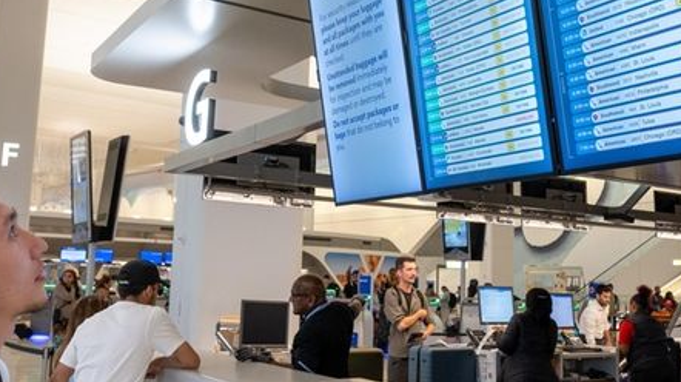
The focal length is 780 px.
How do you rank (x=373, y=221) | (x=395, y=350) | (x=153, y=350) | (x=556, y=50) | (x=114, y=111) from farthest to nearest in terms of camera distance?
(x=373, y=221) → (x=114, y=111) → (x=395, y=350) → (x=153, y=350) → (x=556, y=50)

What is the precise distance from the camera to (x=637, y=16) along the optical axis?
65.8 inches

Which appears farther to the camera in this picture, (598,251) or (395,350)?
(598,251)

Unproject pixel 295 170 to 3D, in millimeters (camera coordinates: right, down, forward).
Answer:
(-227, -107, 3980)

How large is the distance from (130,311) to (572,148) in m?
2.29

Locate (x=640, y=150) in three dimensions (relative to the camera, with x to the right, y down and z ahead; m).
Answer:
(0.67, -0.09, 1.68)

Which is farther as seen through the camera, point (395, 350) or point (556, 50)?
point (395, 350)

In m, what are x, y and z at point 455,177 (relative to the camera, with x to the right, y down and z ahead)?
(0.34, -0.04, 2.24)

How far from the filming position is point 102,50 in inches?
160

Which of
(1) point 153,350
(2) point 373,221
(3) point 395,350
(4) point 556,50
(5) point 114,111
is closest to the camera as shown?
(4) point 556,50

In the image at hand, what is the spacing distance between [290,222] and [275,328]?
1007 millimetres

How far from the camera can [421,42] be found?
91.7 inches

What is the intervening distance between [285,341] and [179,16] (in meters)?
2.91

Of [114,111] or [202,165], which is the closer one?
[202,165]

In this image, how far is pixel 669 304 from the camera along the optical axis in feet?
39.1

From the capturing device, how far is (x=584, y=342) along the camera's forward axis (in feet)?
31.6

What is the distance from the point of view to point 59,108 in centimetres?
2114

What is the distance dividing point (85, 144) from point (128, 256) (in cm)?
2330

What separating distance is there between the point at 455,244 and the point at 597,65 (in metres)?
6.41

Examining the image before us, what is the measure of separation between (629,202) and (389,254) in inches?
859

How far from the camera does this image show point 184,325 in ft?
19.6

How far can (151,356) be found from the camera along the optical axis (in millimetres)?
3516

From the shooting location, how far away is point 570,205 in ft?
16.0
